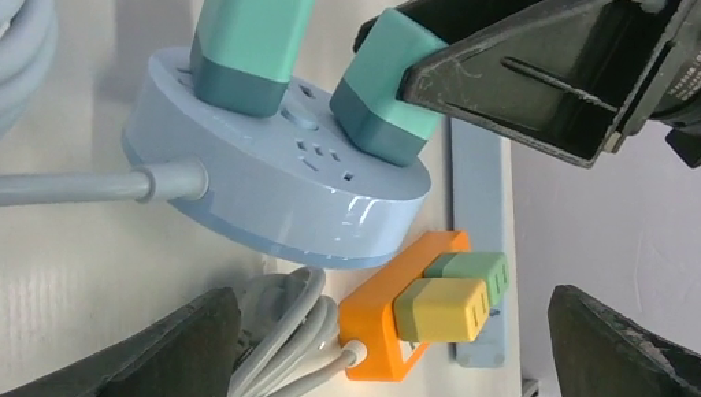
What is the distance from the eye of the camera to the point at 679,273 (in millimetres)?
684

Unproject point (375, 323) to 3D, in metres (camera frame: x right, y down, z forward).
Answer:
(0.015, 0.070, 0.326)

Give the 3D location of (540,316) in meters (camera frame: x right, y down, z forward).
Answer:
(0.253, 0.158, 0.763)

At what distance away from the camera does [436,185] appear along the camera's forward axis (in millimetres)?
488

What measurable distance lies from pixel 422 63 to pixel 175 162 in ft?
0.272

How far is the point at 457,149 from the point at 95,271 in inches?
13.81

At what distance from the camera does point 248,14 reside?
0.174 m

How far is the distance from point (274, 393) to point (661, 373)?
0.175 m

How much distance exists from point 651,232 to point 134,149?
0.679 metres

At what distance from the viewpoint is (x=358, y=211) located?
0.595ft

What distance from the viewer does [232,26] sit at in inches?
6.89

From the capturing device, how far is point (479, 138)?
19.61 inches

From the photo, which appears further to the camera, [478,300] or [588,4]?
[478,300]

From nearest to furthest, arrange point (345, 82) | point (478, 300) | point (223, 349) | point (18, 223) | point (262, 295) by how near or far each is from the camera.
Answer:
point (223, 349), point (18, 223), point (345, 82), point (262, 295), point (478, 300)

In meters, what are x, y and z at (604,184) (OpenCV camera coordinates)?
(0.324, -0.018, 0.730)

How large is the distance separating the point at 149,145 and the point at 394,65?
83mm

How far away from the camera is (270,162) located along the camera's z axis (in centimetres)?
17.2

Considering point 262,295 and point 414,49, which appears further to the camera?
point 262,295

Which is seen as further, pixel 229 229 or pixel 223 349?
pixel 229 229

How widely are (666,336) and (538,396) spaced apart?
0.181 meters

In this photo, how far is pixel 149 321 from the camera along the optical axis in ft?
0.746

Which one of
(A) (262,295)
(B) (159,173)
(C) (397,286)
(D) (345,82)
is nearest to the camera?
(B) (159,173)

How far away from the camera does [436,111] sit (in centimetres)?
20.3
